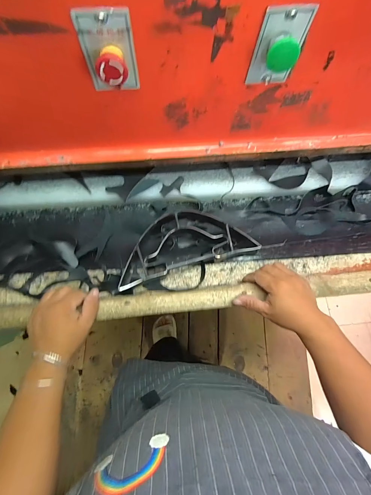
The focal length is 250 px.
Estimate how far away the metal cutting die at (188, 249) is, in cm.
47.7
